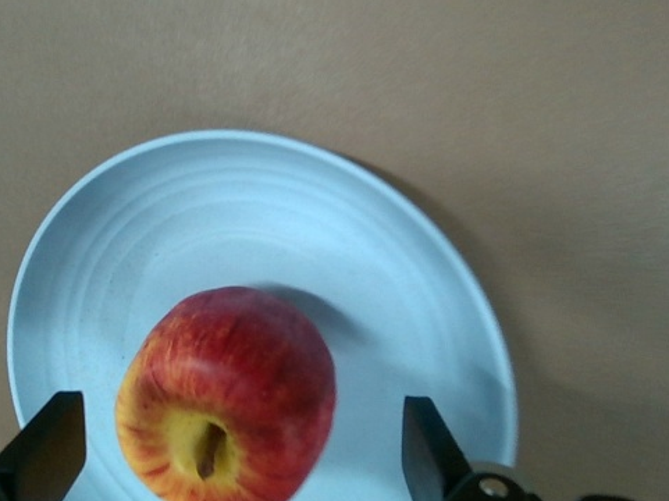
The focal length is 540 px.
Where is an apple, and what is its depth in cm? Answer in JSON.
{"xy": [226, 398], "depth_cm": 15.5}
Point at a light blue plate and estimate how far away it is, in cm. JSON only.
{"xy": [195, 210], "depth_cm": 21.1}
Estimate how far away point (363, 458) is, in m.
0.21
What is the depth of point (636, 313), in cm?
17.9
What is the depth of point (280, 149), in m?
0.18
